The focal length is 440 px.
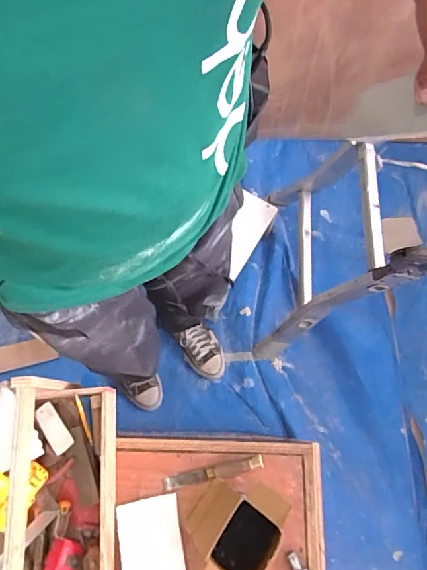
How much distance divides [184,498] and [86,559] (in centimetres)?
20.7

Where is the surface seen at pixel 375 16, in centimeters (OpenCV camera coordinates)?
(41.5, -69.0, 108.3)

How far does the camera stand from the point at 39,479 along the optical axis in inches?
34.66

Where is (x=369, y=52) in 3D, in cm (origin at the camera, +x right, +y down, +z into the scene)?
(42.6, -63.4, 115.7)

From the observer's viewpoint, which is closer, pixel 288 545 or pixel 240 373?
pixel 288 545

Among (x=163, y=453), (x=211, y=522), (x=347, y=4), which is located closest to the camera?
(x=211, y=522)

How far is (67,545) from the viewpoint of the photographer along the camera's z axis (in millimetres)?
861

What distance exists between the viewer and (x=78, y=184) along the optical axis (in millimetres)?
278

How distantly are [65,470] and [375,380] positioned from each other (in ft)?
2.757

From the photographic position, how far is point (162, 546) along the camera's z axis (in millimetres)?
900

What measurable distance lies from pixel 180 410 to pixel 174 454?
1.058 ft

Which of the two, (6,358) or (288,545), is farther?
(6,358)

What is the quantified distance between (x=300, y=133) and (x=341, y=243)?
1.453 feet

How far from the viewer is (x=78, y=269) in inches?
14.53

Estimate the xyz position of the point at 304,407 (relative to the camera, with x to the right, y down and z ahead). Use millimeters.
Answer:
(264, 351, 1309)

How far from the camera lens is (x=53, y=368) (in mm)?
1302

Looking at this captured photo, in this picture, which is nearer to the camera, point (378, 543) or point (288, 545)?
point (288, 545)

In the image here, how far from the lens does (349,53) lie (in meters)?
1.197

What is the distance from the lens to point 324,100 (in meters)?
1.403

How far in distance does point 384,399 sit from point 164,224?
1.095 meters

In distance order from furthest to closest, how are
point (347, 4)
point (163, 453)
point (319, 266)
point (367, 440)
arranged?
point (319, 266) > point (367, 440) > point (347, 4) > point (163, 453)

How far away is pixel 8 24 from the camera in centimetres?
17.9

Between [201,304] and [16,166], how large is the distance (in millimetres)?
646
